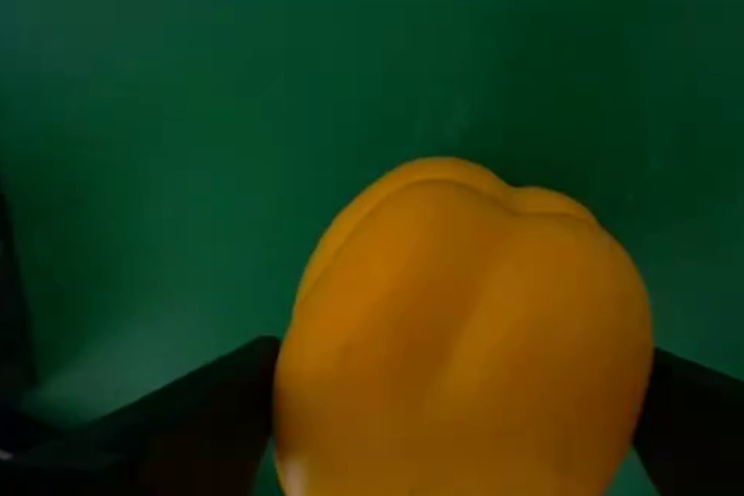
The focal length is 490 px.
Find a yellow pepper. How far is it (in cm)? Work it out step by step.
Location: (463, 364)
Endpoints: (292, 318), (636, 417)
Size in the image = √((636 − 292)² + (417 − 318)²) = 358 px
Physical size ≈ 6.6 cm
Depth = focal length × physical size ÷ size in the image = 490 × 6.6 ÷ 358 = 9.0 cm
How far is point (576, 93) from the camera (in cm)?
12.6
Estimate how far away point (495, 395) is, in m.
0.08
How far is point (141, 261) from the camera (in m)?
0.18
